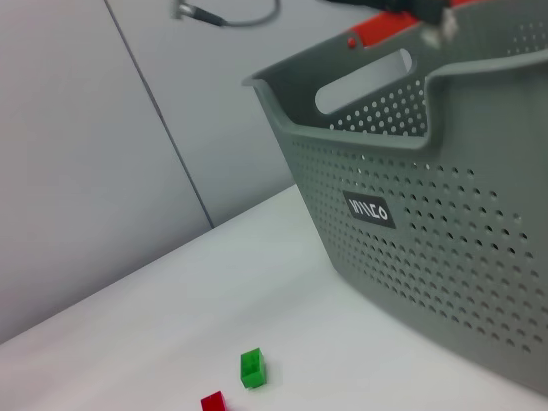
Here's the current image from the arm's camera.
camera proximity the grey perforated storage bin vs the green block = grey perforated storage bin
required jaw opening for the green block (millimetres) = 18
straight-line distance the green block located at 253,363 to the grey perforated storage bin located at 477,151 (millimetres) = 264
